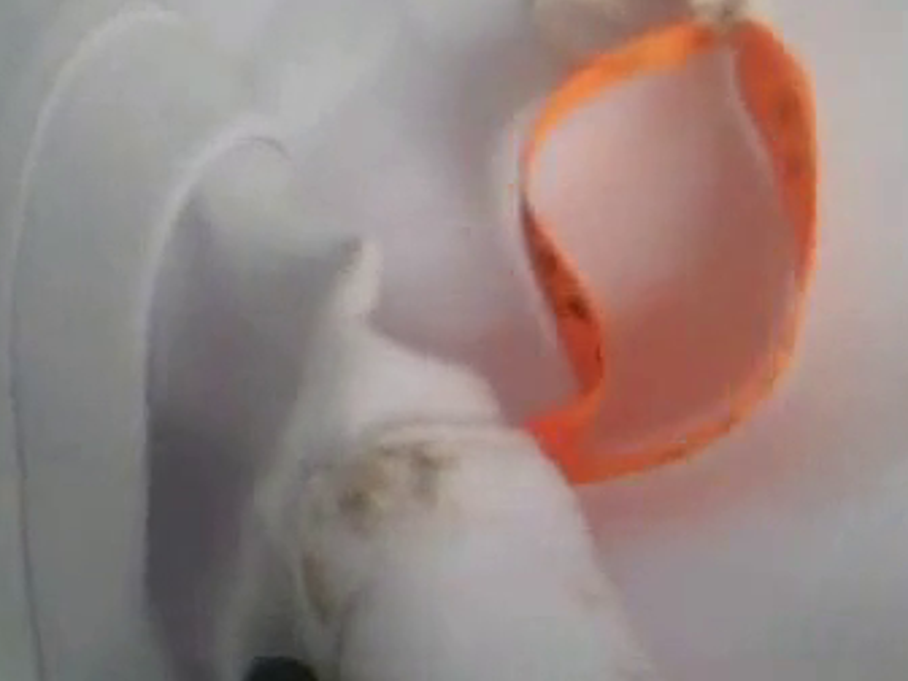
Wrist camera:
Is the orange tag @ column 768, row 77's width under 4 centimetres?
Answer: Yes
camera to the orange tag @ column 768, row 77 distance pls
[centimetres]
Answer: It's roughly 12.5 centimetres from the lens.
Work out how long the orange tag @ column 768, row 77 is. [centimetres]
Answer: 4.2 centimetres, roughly.
